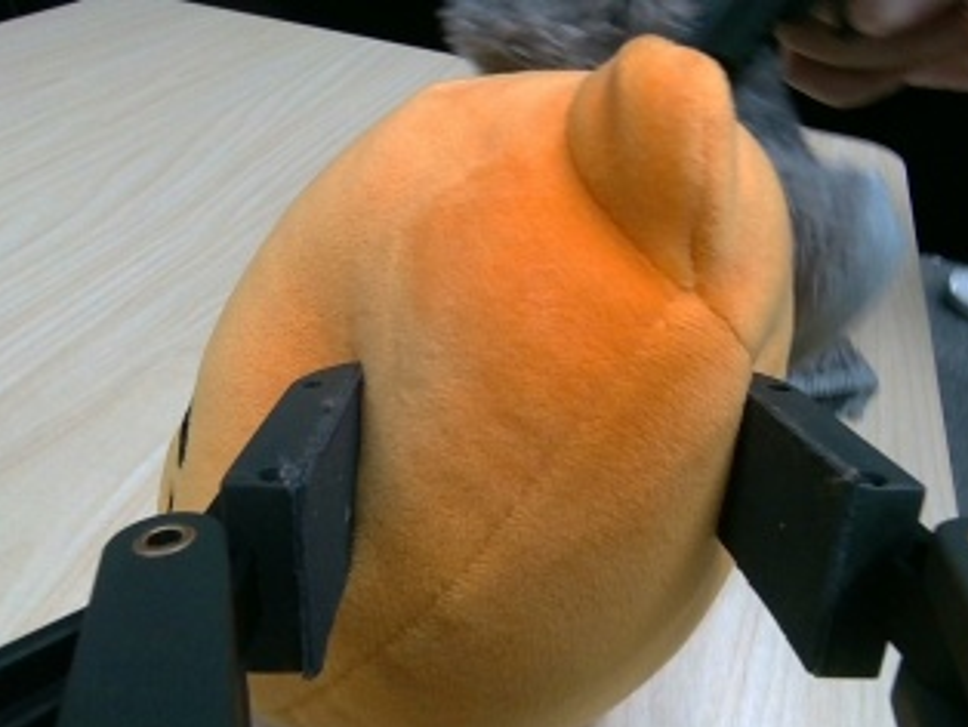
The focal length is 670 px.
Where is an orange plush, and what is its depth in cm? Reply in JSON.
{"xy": [528, 254], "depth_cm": 8.2}
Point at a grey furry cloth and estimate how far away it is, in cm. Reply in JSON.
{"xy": [513, 35], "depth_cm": 13.4}
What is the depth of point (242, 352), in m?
0.099
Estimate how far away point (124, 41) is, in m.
0.456
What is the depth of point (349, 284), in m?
0.092
